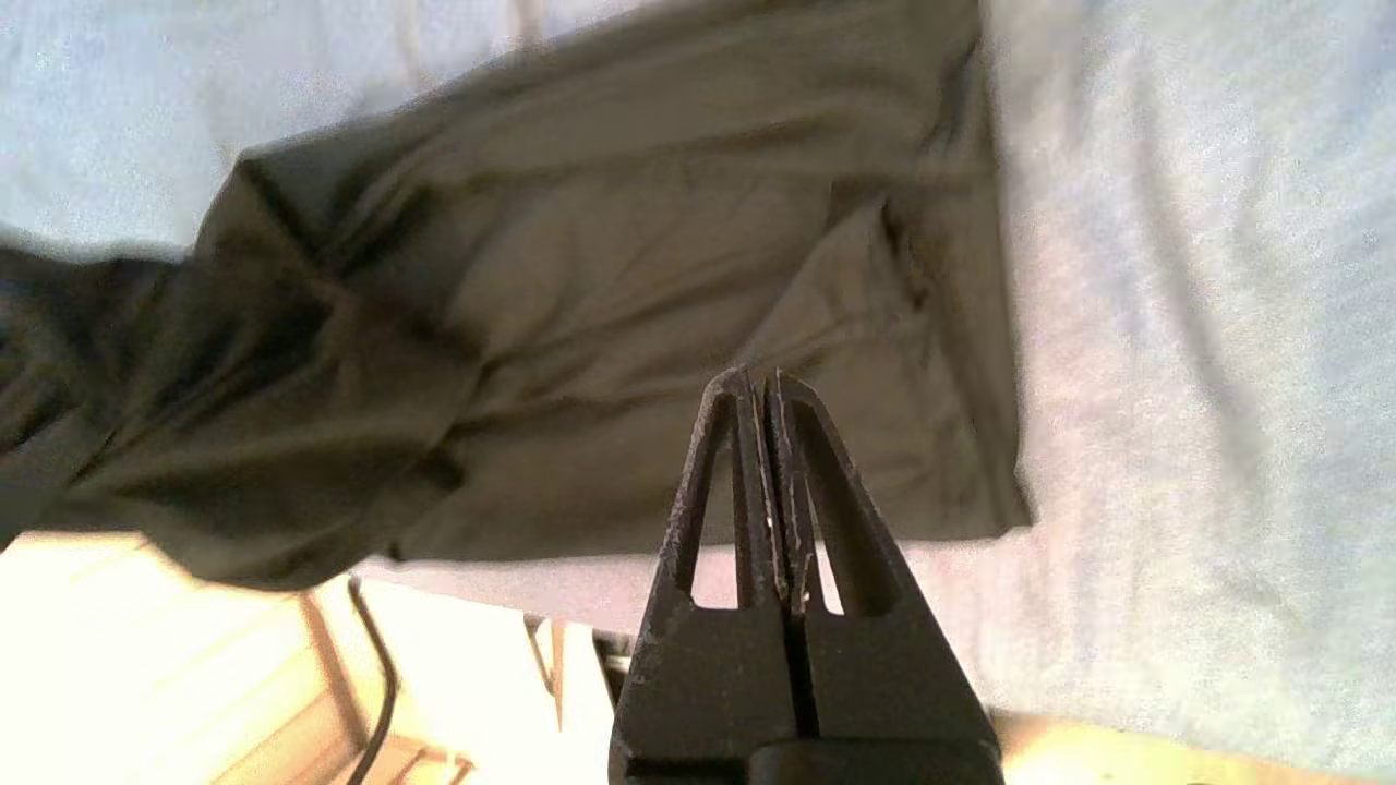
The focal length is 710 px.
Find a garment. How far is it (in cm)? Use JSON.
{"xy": [681, 203], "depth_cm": 28.4}
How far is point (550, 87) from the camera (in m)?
0.273
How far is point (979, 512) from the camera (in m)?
0.271
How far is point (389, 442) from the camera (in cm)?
32.3
